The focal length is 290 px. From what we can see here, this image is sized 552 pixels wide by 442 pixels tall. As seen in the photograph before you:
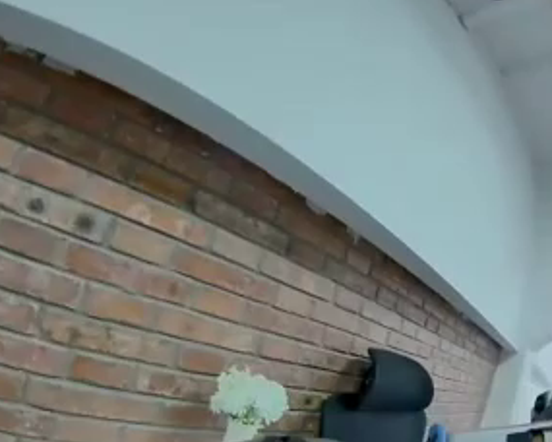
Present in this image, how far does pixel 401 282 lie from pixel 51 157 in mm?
992

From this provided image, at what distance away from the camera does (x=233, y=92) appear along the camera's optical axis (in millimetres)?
475

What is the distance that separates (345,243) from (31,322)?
71.8cm

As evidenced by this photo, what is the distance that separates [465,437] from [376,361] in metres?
0.536

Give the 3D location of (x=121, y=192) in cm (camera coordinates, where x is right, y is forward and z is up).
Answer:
(-26.7, 48.5, 5.7)

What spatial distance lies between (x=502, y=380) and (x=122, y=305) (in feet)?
7.708

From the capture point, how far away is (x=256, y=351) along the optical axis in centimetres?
58.8

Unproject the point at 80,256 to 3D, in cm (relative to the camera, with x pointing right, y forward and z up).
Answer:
(-32.2, 43.1, -4.6)

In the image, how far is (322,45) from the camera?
2.026 feet

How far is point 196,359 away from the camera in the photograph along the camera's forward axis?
0.511m

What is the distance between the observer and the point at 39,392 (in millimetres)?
346

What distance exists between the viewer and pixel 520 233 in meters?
1.488

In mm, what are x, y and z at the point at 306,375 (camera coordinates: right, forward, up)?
(78, 655, -381)

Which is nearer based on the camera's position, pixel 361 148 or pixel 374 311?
pixel 361 148

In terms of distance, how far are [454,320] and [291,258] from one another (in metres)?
0.999

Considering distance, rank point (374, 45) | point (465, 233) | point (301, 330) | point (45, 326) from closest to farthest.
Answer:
point (45, 326) → point (301, 330) → point (374, 45) → point (465, 233)

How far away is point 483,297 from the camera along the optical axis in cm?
104.4

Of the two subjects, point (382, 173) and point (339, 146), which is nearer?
point (339, 146)

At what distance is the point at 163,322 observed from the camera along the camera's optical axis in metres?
0.489

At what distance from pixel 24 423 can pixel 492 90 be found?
223.6cm

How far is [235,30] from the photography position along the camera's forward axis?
495 mm

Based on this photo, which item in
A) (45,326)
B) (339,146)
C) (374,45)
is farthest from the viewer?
(374,45)

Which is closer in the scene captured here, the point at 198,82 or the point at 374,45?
the point at 198,82
